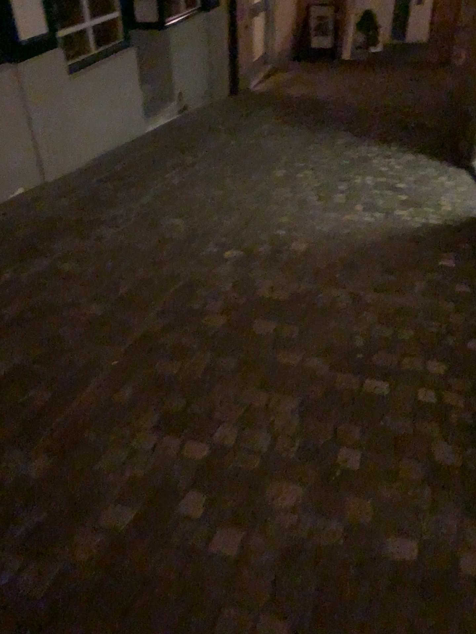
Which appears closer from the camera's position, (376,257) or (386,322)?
(386,322)

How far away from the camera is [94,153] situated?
4.29 metres

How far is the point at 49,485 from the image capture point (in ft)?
5.04

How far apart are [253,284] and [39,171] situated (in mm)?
1945

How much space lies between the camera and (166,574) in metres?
1.29

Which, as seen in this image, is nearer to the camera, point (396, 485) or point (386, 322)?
point (396, 485)

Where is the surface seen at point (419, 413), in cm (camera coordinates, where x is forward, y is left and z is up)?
(182, -63, -36)

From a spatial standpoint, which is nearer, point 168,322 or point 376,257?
point 168,322

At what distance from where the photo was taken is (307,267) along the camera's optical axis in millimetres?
2818

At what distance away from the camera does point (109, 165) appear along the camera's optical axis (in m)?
4.28

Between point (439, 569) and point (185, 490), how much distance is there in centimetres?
69

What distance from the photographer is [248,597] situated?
4.12 ft

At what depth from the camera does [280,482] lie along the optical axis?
60.9 inches

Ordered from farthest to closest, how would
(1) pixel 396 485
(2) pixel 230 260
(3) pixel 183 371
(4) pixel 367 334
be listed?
1. (2) pixel 230 260
2. (4) pixel 367 334
3. (3) pixel 183 371
4. (1) pixel 396 485

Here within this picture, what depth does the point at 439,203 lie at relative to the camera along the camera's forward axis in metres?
3.83

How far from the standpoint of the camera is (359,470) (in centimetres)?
159

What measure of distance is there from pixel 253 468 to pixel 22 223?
233 cm

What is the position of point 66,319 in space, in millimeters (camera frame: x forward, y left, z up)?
(2289, 739, -40)

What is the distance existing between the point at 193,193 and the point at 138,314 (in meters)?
1.69

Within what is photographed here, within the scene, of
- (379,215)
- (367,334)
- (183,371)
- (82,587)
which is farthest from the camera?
(379,215)

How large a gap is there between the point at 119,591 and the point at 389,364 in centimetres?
129

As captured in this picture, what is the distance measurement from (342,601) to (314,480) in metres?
0.37

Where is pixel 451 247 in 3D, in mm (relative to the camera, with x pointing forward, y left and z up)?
(3113, -1267, 370)
